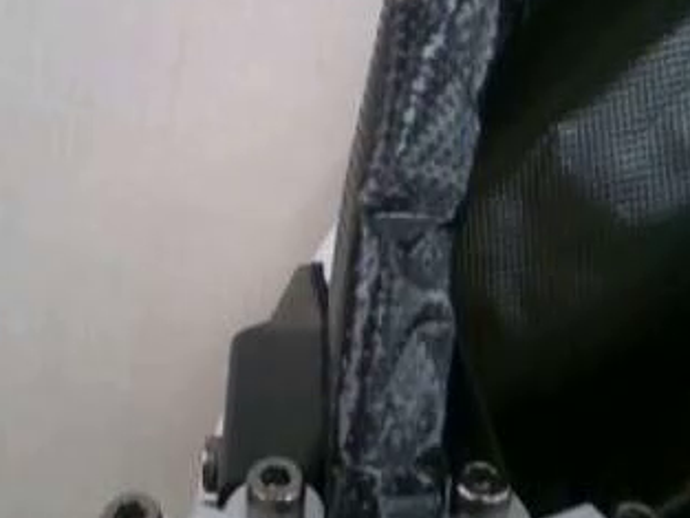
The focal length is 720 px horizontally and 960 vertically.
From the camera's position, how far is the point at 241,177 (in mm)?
364

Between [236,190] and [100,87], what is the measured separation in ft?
0.254

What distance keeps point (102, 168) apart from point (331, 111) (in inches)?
4.63

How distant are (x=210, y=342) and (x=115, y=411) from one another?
0.060 m

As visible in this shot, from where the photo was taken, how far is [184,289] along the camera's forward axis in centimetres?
37.1

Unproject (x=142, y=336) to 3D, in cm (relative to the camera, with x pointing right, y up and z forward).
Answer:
(-10.9, -3.1, 37.3)

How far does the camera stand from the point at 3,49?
0.332 m

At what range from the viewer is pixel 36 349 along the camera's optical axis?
14.36 inches

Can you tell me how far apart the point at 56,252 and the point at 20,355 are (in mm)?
49

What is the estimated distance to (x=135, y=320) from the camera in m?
0.370

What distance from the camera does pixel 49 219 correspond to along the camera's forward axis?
13.85 inches

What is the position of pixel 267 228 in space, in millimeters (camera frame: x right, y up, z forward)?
(-41, 12, 371)

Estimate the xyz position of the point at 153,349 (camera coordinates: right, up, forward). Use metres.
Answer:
(-0.104, -0.037, 0.375)

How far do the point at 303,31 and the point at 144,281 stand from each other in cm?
12.5

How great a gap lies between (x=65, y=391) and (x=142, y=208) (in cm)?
8.9

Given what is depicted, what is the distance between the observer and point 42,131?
1.124 ft

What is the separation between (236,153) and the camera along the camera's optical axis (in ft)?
1.183

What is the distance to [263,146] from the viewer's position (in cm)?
36.2
